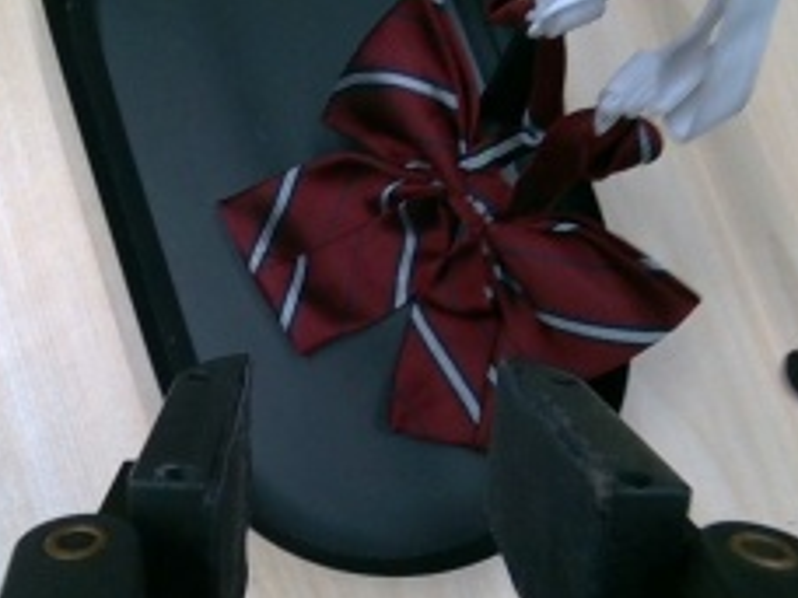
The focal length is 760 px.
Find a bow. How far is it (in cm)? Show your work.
Location: (393, 229)
Endpoints: (331, 105), (613, 366)
Apparent span = √((613 − 331)² + (366 − 105)²) = 384 px
True span ≈ 12.5 cm
Distance from the camera = focal length × true span / apparent span = 760 × 12.5 / 384 = 24.7 cm
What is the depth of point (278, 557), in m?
0.268
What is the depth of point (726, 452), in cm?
27.4
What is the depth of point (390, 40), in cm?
23.6
